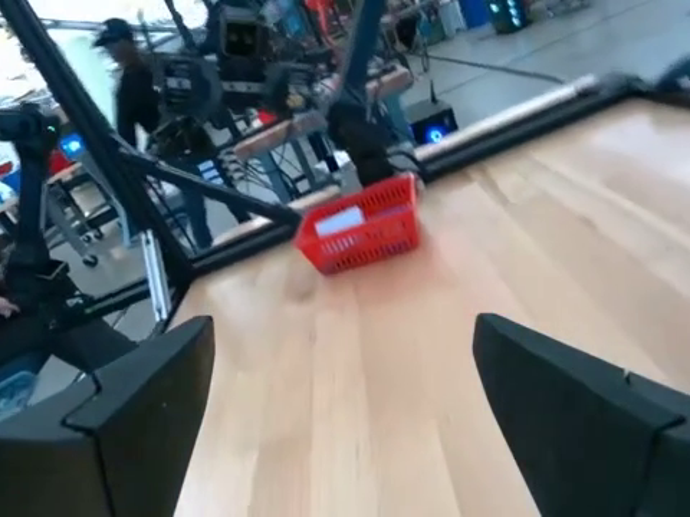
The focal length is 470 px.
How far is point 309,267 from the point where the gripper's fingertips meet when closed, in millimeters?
525

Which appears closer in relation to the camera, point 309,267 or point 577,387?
point 577,387

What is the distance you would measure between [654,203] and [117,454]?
50.3cm

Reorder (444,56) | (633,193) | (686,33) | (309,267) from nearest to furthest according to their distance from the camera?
1. (633,193)
2. (309,267)
3. (686,33)
4. (444,56)

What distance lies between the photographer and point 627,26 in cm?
409.9

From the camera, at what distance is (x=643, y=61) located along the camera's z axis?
127.61 inches

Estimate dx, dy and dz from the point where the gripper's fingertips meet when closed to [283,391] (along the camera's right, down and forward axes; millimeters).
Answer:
(-58, 104, 316)

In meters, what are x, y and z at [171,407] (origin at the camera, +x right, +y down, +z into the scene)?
(-0.030, 0.026, 0.079)

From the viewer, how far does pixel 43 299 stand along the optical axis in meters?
0.756

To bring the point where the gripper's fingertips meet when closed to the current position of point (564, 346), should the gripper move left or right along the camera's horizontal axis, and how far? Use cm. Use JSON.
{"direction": "right", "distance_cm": 3.9}

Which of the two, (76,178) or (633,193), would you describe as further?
(76,178)

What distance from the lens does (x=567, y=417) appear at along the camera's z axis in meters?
0.078

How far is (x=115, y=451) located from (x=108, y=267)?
4.408 metres

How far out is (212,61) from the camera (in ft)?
1.736

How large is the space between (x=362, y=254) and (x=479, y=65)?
192.47 inches

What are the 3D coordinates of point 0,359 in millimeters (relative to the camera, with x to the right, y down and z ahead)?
(-1270, 374, 1606)

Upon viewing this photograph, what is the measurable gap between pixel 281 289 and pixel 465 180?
300 millimetres

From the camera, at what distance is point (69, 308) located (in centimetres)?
78.1

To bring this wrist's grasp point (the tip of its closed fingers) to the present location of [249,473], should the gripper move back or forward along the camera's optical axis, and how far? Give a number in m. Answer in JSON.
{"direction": "forward", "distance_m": 0.246}

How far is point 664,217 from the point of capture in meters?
0.425

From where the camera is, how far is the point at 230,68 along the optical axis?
21.76 inches

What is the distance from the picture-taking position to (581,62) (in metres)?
3.774

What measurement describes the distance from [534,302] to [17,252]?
0.785 meters

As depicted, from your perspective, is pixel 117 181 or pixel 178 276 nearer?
pixel 117 181

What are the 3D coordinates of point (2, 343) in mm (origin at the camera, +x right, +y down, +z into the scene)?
(-1253, 313, 1592)

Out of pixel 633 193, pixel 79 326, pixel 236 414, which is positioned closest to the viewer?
pixel 236 414

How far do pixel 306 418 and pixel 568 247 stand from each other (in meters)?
0.280
